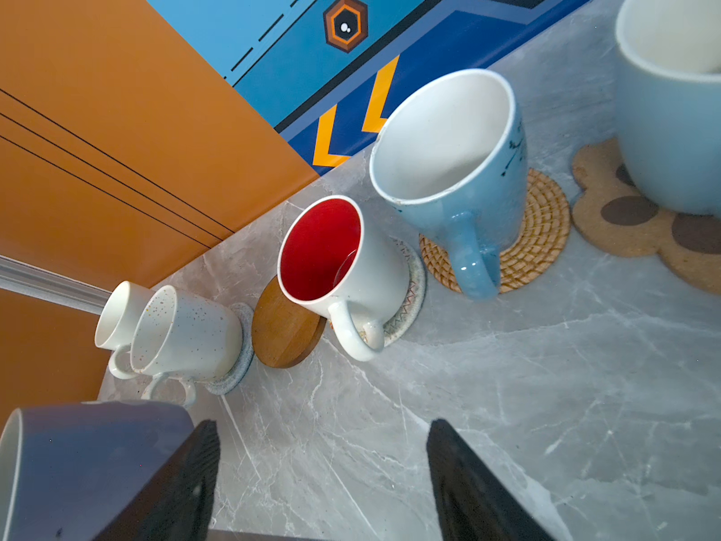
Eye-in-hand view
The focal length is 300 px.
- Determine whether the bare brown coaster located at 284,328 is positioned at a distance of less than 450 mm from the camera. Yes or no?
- yes
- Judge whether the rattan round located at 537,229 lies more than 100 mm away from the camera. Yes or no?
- yes
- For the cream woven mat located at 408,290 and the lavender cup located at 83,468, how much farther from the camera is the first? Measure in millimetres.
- 133 mm
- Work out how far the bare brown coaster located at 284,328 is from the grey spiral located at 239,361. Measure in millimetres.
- 80 mm
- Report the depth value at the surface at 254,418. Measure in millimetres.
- 317 mm
